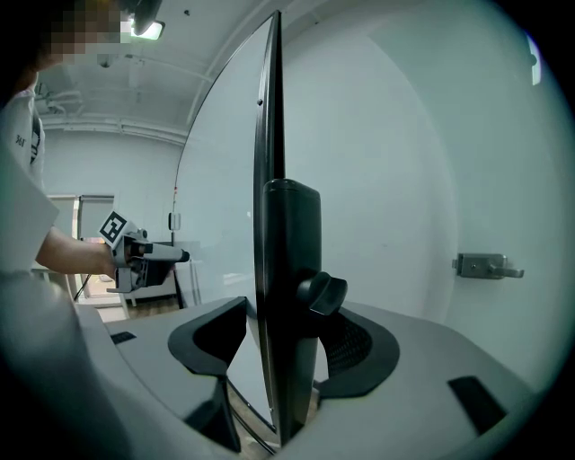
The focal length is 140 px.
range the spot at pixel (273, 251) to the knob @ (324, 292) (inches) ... 1.4
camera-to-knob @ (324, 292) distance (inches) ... 2.7
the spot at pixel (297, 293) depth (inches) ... 2.7
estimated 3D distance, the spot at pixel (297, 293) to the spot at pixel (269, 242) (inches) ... 1.3
